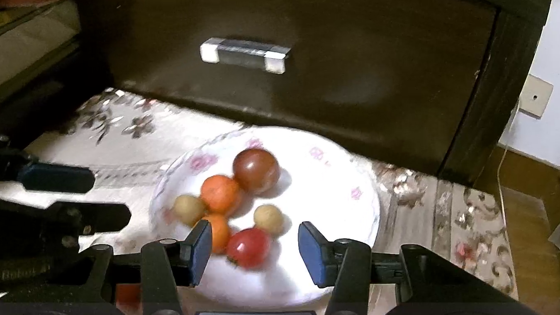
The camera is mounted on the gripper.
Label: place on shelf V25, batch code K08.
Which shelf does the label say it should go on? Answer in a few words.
Shelf V25
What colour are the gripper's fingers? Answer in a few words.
Black
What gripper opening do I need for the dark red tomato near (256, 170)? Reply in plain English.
Something like 3.7 centimetres.
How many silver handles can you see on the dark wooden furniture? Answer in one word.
One
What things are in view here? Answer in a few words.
Plate, round fruits or vegetables, patterned cloth, dark furniture, black gripper
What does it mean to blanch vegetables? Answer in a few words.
Boil briefly, then cool quickly
